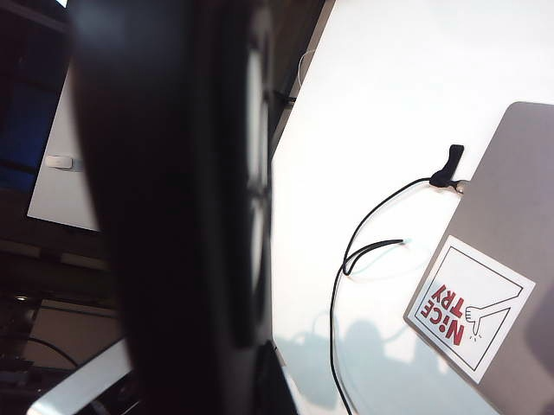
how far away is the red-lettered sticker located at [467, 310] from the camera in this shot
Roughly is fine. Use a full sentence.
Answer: The estimated depth of the red-lettered sticker located at [467, 310] from the camera is 33 cm.
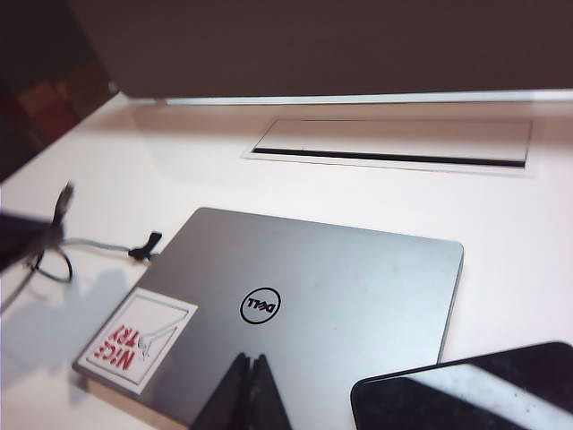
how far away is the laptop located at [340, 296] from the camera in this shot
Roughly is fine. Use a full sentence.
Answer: The estimated depth of the laptop located at [340, 296] from the camera is 37 cm.
